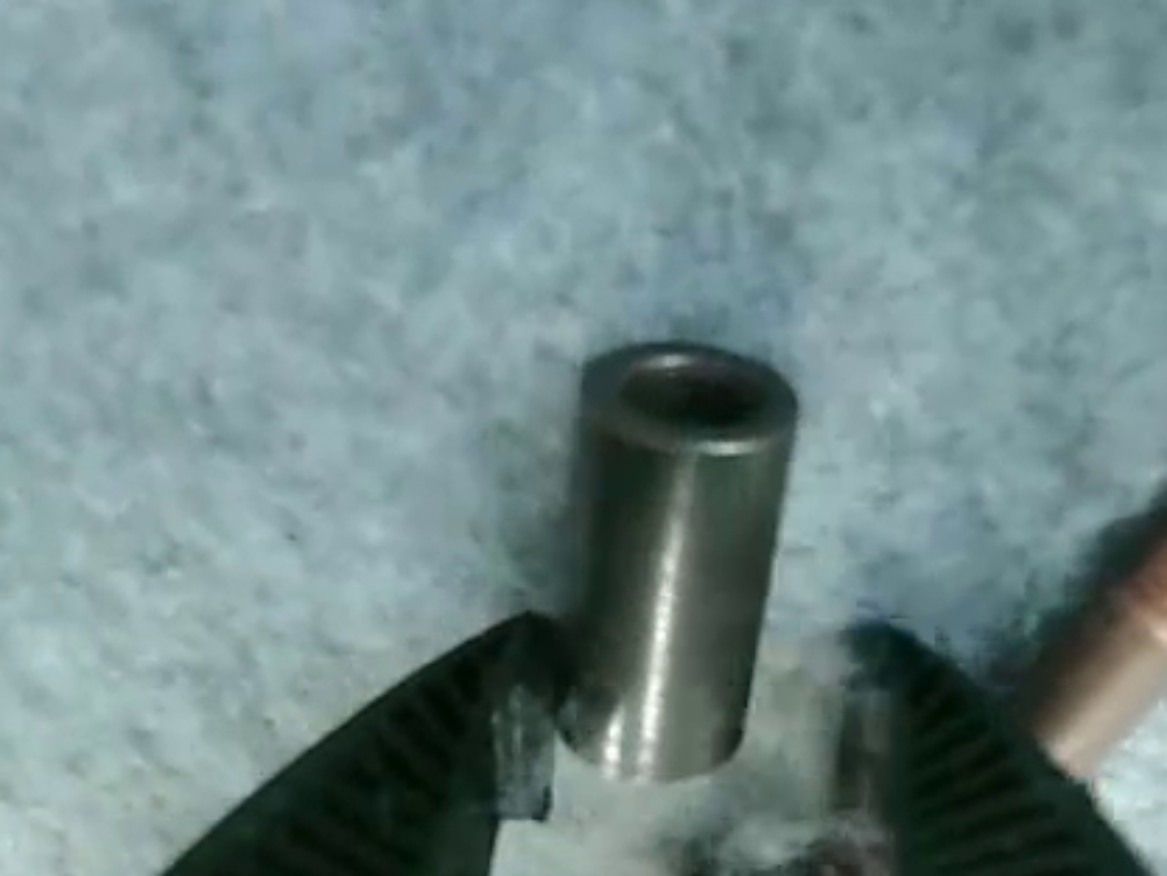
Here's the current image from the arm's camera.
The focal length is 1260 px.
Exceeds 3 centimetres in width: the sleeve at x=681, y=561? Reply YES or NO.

NO

